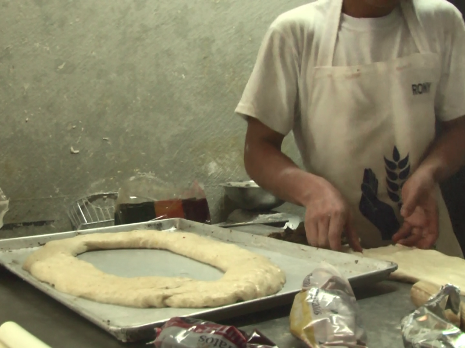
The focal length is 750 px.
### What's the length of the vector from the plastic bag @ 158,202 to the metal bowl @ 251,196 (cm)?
41.2 centimeters

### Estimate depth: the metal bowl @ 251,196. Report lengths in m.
2.176 meters

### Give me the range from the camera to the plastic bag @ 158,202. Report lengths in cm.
183.8 centimeters

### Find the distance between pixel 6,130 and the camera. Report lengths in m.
2.032 meters

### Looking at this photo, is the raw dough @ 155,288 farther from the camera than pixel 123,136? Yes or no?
no

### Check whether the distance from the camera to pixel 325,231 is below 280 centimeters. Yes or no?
yes

